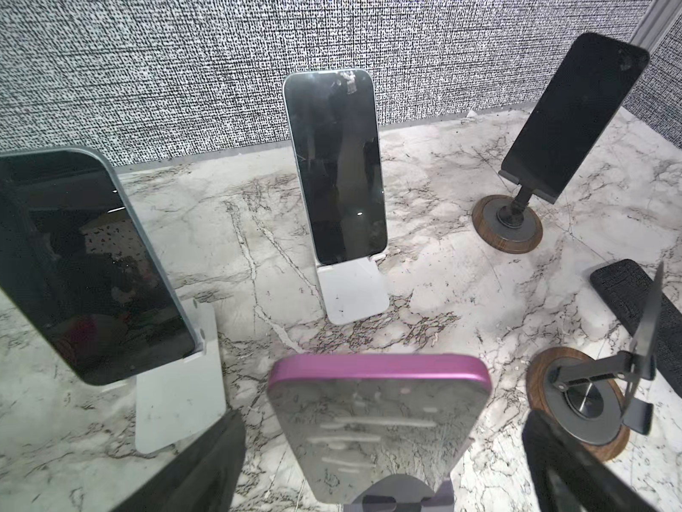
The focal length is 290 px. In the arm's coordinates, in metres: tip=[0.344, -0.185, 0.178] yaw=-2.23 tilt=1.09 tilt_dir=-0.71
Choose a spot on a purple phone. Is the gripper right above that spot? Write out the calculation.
Purple phone: at (378, 421)
Where the gripper would land: (380, 422)
Error right in the image ~ -0.001 m
Error up in the image ~ 0.001 m
Image right, in the arm's axes = (cos(yaw), sin(yaw)) = (cos(-2.23), sin(-2.23)) = (-0.612, -0.790)
Image up, in the arm's axes = (-sin(yaw), cos(yaw)) = (0.790, -0.612)
Move = error right * image right + error up * image up = -0.001 * (-0.612, -0.790) + 0.001 * (0.790, -0.612) = (0.001, 0.000) m
Target = tip + move = (0.344, -0.185) + (0.001, 0.000) = (0.345, -0.185) m
Distance to move = sqrt(0.001**2 + 0.000**2) = 0.001 m
Lined up (within 0.02 m)? 0.001 < 0.02, so yes
